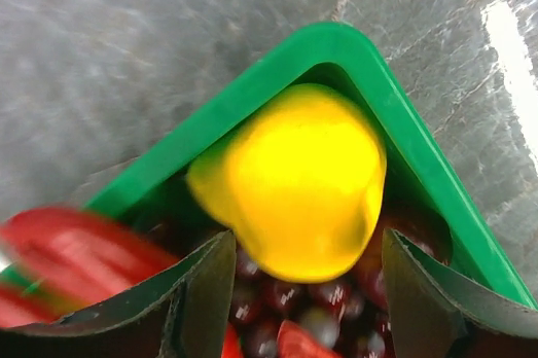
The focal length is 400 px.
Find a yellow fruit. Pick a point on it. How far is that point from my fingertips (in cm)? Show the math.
Where the fingertips would meet: at (307, 239), depth: about 14.9 cm
Yellow fruit: at (293, 181), depth: about 13.3 cm
Ahead = object depth - fingertip depth = 13.3 - 14.9 = -1.6 cm
Right of the fingertips: about -0.5 cm
Down from the fingertips: about -2.1 cm
Total distance = sqrt(ahead^2 + right^2 + down^2) = sqrt((-1.6)^2 + (-0.5)^2 + (-2.1)^2) = 2.7 cm
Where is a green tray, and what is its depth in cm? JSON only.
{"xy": [328, 54], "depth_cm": 12.3}
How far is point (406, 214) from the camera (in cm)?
18.0
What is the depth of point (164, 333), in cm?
7.6
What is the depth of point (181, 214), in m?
0.189
